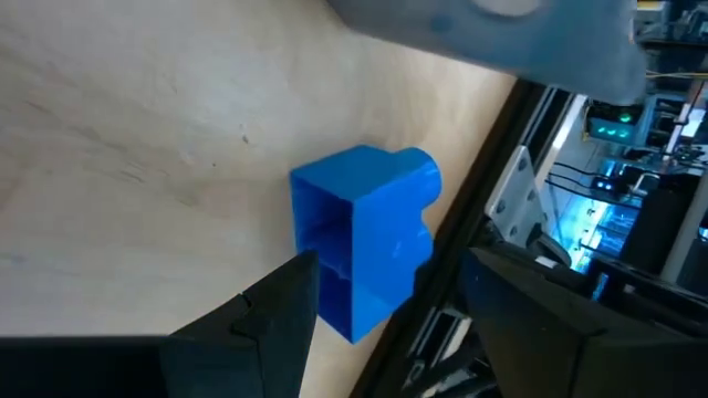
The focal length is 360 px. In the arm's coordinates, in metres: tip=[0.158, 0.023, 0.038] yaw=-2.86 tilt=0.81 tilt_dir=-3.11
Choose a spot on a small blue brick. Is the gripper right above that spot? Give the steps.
Small blue brick: at (363, 239)
Where the gripper would land: (359, 243)
Error right in the image: about 0.001 m
Error up in the image: about 0.001 m
Image right, in the arm's axes = (cos(yaw), sin(yaw)) = (cos(-2.86), sin(-2.86)) = (-0.961, -0.278)
Image up, in the arm's axes = (-sin(yaw), cos(yaw)) = (0.278, -0.961)
Move = error right * image right + error up * image up = 0.001 * (-0.961, -0.278) + 0.001 * (0.278, -0.961) = (-0.001, -0.001) m
Goal = tip + move = (0.158, 0.023) + (-0.001, -0.001) = (0.157, 0.022) m
Length of the move = sqrt((-0.001)^2 + (-0.001)^2) = 0.001 m
Lined up (within 0.02 m)? 0.001 < 0.02, so yes
